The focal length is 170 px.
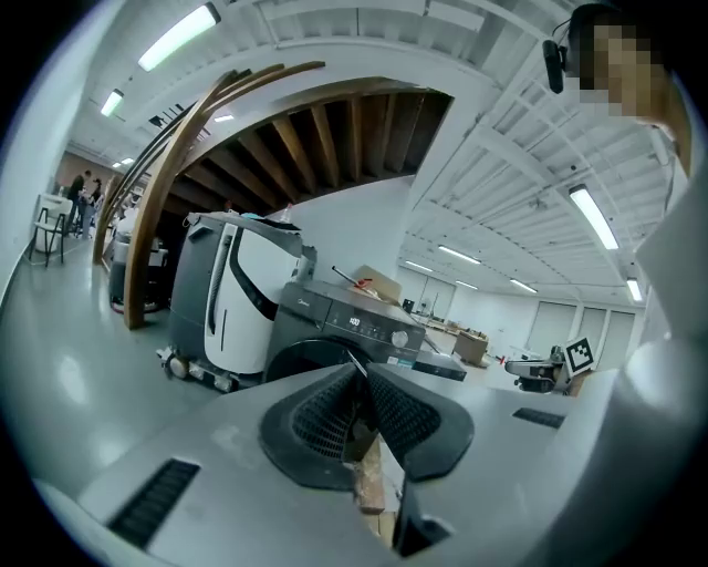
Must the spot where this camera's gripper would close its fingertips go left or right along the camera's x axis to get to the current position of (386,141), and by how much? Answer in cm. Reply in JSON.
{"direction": "right", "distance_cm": 27.6}

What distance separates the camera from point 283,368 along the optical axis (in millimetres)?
584

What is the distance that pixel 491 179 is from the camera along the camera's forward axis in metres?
1.476

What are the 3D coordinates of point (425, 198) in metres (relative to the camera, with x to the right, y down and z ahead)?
(1.143, -1.397, 2.492)

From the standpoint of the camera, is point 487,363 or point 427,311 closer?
point 487,363

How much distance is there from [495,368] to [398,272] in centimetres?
418.5

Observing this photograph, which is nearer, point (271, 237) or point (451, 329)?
point (271, 237)

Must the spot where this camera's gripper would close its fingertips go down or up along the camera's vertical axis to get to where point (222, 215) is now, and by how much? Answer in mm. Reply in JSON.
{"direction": "up", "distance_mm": 415}

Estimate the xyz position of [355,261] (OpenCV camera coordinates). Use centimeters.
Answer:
(-1.0, -25.8, 204.5)

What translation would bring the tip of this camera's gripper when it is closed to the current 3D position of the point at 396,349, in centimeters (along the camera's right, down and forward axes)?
(14.3, 19.8, 48.7)

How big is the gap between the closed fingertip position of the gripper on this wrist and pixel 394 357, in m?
0.556

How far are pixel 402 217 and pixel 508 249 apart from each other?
2.566m

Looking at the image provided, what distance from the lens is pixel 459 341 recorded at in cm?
414.1

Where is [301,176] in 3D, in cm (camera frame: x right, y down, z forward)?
(-56.3, -108.9, 149.9)

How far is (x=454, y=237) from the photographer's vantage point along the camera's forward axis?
335.6 cm

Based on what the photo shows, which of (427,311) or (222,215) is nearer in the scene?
(222,215)

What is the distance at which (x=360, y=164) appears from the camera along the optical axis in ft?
5.246

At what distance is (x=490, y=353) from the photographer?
14.558ft

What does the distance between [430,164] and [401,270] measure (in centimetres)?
414.8

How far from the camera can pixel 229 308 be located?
71.6 cm

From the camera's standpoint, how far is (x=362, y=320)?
0.599 metres

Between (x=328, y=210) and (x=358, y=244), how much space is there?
22.27 inches

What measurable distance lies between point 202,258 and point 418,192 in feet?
8.355

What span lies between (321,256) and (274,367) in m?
1.584

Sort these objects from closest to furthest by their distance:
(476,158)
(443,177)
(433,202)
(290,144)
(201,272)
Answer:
(201,272)
(290,144)
(476,158)
(443,177)
(433,202)

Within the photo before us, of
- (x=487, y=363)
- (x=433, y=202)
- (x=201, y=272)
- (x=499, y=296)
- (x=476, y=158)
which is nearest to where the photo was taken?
(x=201, y=272)

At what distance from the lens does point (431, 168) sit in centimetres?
161.4
